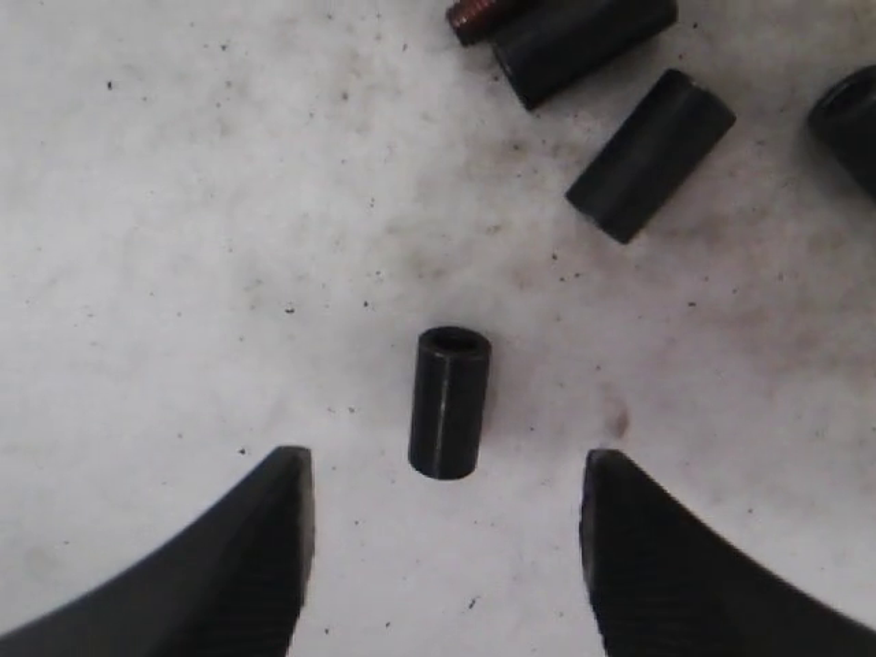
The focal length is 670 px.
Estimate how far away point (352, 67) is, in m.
0.148
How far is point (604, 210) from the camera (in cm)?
14.3
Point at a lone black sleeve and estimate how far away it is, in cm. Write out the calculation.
Pixel: (451, 401)
Endpoints: (442, 480), (456, 326)
Apparent size = sqrt((456 - 442)^2 + (480 - 326)^2) = 155 px
Physical size ≈ 3.8 cm
Distance from the camera = focal length * physical size / apparent size = 670 * 3.8 / 155 = 16.4 cm
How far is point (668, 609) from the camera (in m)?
0.080
